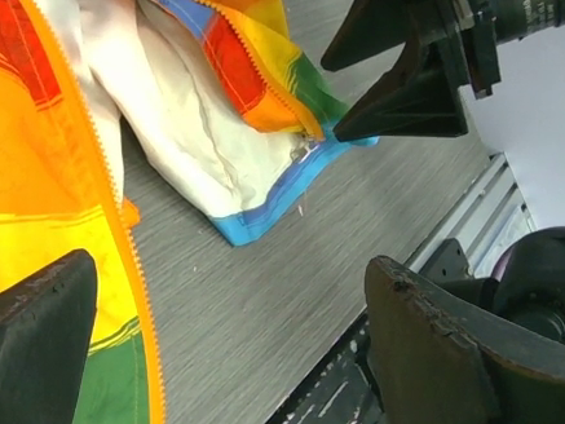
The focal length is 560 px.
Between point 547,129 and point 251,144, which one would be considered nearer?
point 251,144

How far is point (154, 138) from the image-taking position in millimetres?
294

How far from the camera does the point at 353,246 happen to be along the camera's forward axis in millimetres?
458

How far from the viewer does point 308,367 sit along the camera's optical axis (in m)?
0.39

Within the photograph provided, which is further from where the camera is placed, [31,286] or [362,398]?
[362,398]

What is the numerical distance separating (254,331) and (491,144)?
48.8 cm

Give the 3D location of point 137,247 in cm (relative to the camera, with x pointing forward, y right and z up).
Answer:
(31.1, -8.2, -2.0)

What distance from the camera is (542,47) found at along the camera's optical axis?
64.6 centimetres

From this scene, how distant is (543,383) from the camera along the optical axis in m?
0.07

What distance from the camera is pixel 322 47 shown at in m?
0.49

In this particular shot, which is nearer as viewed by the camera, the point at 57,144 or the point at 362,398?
the point at 57,144

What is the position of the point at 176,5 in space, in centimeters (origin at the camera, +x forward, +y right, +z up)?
(29.0, -5.7, 11.0)

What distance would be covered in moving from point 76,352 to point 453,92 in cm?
24.1

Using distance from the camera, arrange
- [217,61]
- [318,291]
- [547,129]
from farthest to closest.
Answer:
1. [547,129]
2. [318,291]
3. [217,61]

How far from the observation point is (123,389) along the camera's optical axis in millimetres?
252

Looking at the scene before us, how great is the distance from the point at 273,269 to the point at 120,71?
17.4 centimetres

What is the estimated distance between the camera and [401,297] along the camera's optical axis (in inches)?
4.63

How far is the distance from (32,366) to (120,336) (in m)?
0.15

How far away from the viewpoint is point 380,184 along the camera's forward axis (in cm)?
50.7

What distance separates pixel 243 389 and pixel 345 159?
21.6cm

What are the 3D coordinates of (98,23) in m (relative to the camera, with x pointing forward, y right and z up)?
(0.278, -0.095, 0.097)

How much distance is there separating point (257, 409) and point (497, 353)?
0.955 feet

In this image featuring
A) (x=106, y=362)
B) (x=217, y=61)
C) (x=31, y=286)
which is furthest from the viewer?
(x=217, y=61)
